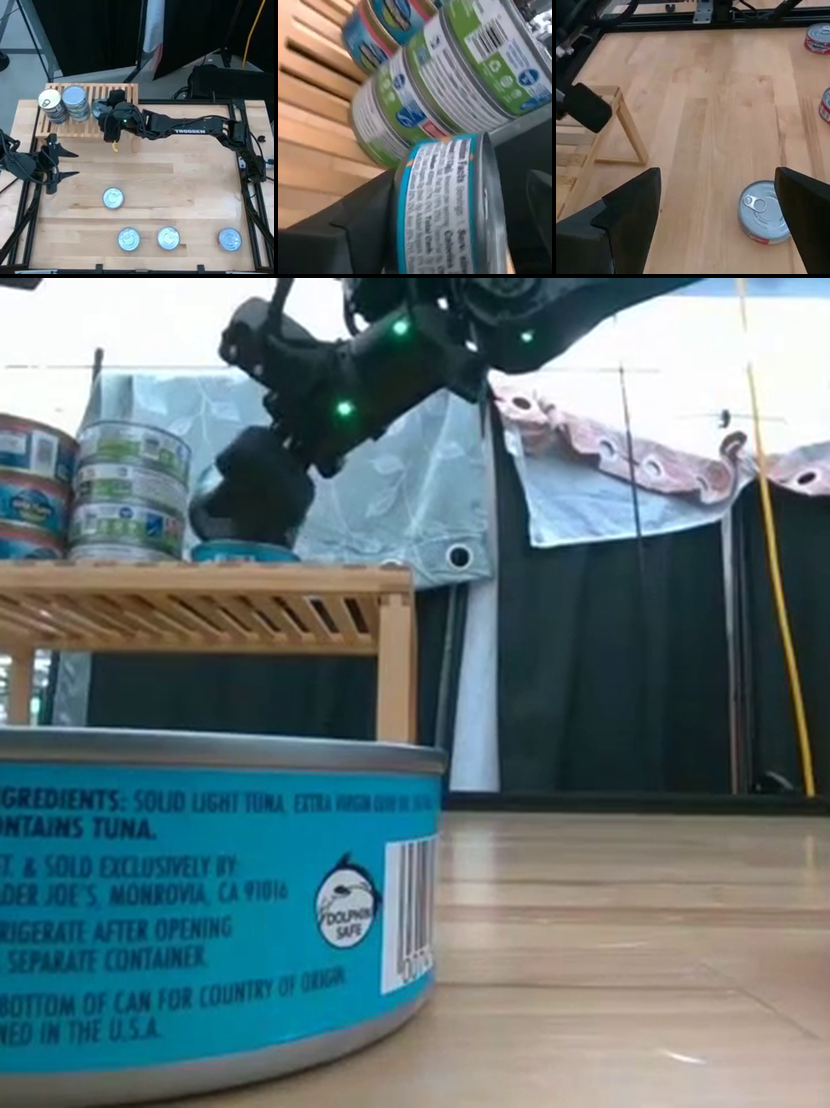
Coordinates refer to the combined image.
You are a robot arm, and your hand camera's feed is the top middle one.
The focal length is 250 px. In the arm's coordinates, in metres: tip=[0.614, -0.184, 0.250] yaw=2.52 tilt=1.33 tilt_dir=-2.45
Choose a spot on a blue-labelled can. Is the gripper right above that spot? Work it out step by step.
Blue-labelled can: pixel (448, 206)
Going straight down, the gripper lands at: (365, 239)
Error right in the picture ≈ -0.018 m (measured in the arm's xy plane; from this camera angle, the point appears right of the landing spot)
Error up in the picture ≈ -0.024 m (measured in the arm's xy plane; from this camera angle, the point appears above the landing spot)
Picture right, in the arm's axes = (cos(yaw), sin(yaw)) = (cos(2.52), sin(2.52)) = (-0.813, 0.582)
Picture up, in the arm's axes = (-sin(yaw), cos(yaw)) = (-0.582, -0.813)
Move = error right × picture right + error up × picture up = -0.018 × (-0.813, 0.582) + (-0.024) × (-0.582, -0.813) = (0.029, 0.009) m
Goal = tip + move = (0.614, -0.184) + (0.029, 0.009) = (0.643, -0.175) m
Length of the move = √(0.029² + 0.009²) = 0.030 m
Lined up (within 0.02 m)? 0.030 ≥ 0.02, so no
